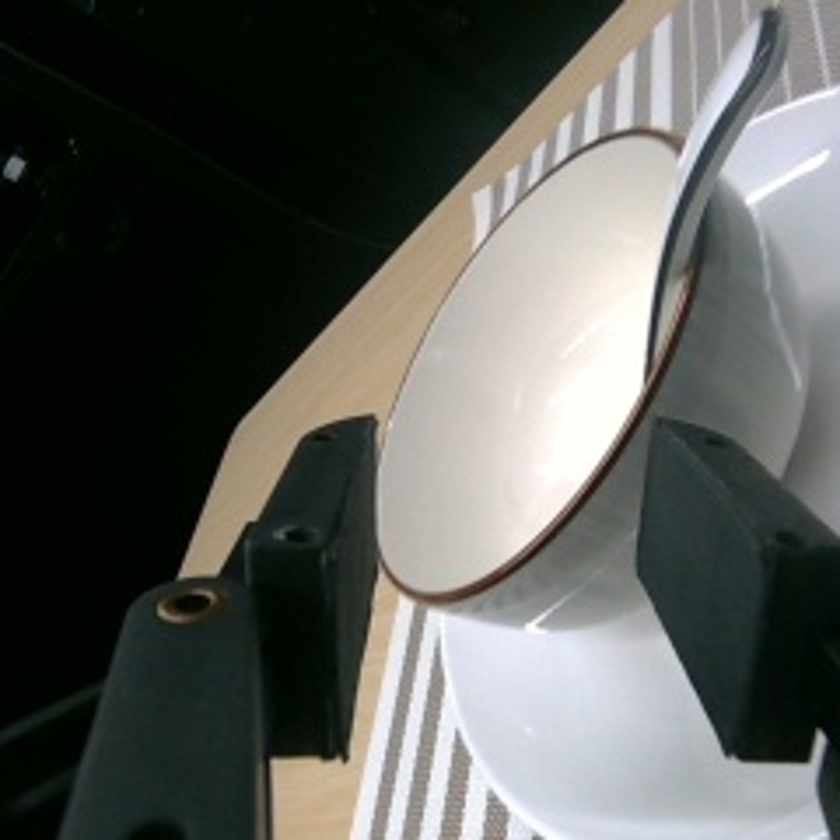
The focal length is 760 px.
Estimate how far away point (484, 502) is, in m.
0.206
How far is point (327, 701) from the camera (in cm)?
7.7
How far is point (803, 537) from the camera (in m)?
0.071
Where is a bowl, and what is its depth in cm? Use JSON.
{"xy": [533, 397], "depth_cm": 21.7}
